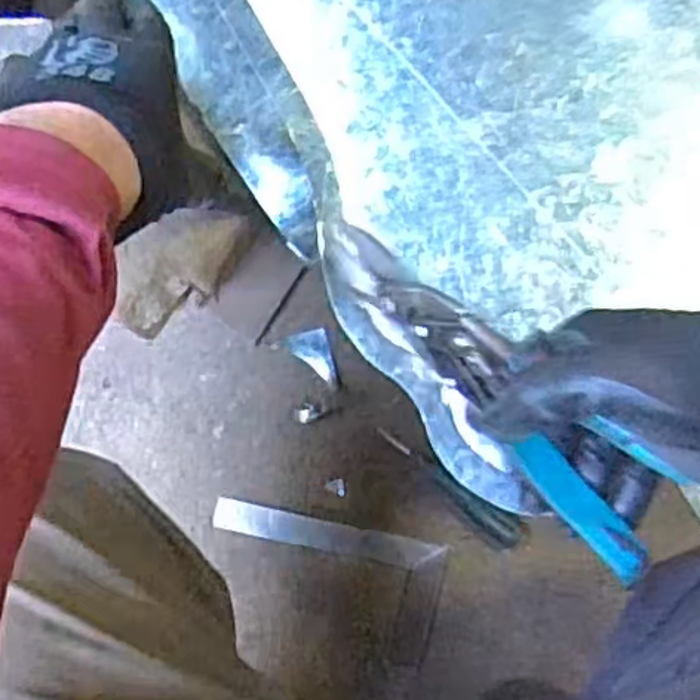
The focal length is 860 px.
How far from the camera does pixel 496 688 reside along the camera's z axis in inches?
30.06

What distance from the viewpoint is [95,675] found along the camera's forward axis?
1.378ft

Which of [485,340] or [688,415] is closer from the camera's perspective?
[688,415]

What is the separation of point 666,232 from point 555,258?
0.07 metres

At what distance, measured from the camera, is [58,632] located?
0.41m

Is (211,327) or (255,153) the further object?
(211,327)

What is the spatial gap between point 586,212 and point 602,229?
0.01 m

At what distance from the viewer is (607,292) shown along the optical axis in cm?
48.4

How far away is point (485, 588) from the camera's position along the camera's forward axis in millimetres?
764

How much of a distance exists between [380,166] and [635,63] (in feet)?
0.53

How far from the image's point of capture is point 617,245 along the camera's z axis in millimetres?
485

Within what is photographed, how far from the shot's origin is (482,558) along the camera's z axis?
762 mm

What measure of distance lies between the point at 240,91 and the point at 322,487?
0.39 m

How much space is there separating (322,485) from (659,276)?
0.40 metres

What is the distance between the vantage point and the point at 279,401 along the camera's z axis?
0.78 meters

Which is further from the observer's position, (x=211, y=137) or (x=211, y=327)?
(x=211, y=327)

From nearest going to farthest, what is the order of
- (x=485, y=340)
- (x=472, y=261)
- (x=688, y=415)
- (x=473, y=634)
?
(x=688, y=415) < (x=485, y=340) < (x=472, y=261) < (x=473, y=634)

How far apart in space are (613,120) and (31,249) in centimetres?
33.2

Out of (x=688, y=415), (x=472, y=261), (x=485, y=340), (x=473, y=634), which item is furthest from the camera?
(x=473, y=634)

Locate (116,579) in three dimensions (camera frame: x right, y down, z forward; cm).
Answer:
(-12.1, 12.0, 46.0)

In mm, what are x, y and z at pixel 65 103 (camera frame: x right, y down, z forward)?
(-123, -108, 389)

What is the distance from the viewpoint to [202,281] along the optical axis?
51.8 cm

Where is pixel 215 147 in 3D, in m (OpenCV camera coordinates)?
(-0.076, -0.116, 0.501)
